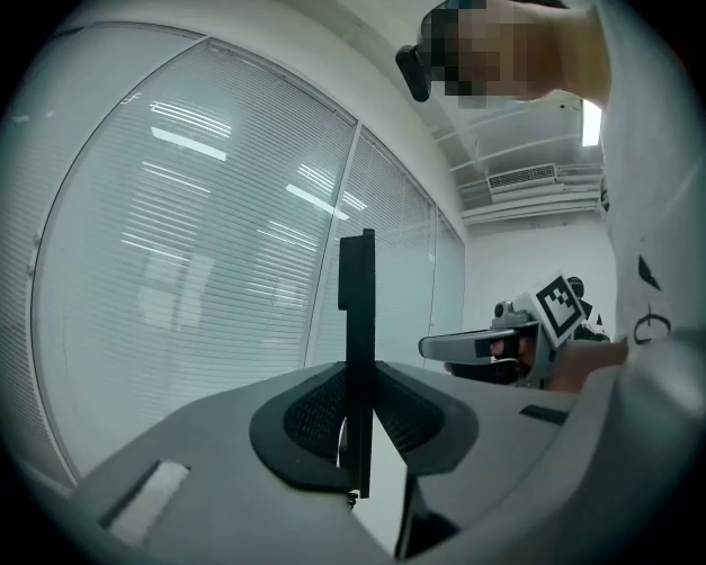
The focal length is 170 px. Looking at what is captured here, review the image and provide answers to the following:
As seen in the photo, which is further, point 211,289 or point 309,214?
point 309,214

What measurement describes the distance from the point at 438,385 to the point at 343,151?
1080mm

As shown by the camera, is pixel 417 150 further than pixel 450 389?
Yes

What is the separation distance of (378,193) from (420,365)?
1366 mm

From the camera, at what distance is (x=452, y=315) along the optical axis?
1.788 meters

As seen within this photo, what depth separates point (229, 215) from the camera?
48.5cm

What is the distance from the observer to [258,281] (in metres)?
0.562

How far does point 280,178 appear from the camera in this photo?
59.9cm

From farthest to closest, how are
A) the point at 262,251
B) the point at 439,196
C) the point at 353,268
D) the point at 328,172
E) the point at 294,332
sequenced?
1. the point at 439,196
2. the point at 328,172
3. the point at 294,332
4. the point at 262,251
5. the point at 353,268

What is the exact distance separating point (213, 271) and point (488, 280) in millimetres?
2873

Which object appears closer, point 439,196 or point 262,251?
point 262,251

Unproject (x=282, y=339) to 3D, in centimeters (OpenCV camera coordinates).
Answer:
(-27.5, 22.1, 61.5)

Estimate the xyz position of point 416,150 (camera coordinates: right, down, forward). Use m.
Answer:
(0.624, -1.318, 1.373)

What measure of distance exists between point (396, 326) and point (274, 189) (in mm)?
1016

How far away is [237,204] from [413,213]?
122.4 cm

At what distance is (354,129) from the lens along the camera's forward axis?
84.8cm

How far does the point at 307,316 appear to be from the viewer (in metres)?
0.691

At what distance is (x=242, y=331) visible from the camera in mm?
520

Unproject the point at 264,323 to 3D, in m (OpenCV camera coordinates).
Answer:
(-0.325, 0.151, 0.573)

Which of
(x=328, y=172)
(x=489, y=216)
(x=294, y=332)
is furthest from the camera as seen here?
(x=489, y=216)

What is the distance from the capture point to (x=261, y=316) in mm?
569

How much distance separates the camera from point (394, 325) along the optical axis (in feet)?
3.483

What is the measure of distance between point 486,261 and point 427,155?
172.0 cm
